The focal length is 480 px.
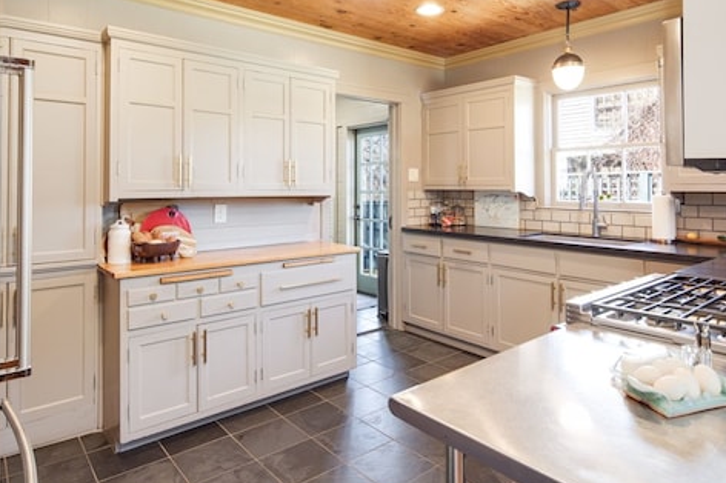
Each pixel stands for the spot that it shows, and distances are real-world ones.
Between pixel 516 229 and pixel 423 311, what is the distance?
110cm

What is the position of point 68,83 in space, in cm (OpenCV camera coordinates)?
(-157, -84, 264)

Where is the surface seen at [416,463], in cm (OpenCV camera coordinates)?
(26, 110, 239)

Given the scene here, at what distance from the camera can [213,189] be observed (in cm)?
309

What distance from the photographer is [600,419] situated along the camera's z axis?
93cm

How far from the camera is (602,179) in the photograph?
12.4ft

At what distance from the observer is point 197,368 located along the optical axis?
2.74 meters

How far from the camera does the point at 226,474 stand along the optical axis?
2337 millimetres

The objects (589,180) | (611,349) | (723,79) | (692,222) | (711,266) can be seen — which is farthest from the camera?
(589,180)

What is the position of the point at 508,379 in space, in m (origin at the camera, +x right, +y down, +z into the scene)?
(0.35, 0.33, 1.14)

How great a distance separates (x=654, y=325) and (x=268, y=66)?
9.17 ft

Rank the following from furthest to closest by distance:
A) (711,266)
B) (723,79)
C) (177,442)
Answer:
(177,442)
(711,266)
(723,79)

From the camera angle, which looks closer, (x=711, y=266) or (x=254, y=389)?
(x=711, y=266)

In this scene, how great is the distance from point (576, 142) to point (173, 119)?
121 inches

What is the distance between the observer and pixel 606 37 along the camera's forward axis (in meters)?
3.61

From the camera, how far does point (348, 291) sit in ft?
11.2

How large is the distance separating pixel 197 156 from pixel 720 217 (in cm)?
339

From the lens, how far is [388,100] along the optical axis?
14.6 feet

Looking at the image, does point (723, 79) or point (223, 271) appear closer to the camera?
point (723, 79)

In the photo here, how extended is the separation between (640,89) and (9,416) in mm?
4041

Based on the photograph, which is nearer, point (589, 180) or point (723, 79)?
point (723, 79)

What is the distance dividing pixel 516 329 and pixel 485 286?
42 centimetres

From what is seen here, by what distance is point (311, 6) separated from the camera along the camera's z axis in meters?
3.41
